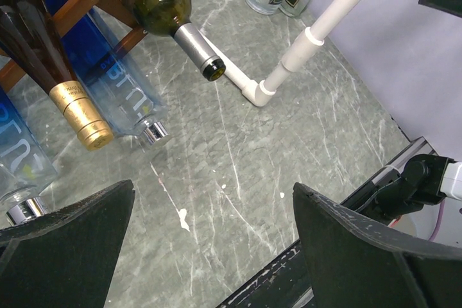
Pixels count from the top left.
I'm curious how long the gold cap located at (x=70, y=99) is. 2.6 inches end to end.
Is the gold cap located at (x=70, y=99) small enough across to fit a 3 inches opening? yes
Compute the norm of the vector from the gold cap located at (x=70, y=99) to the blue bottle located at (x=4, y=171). The distance is about 3.5 inches.
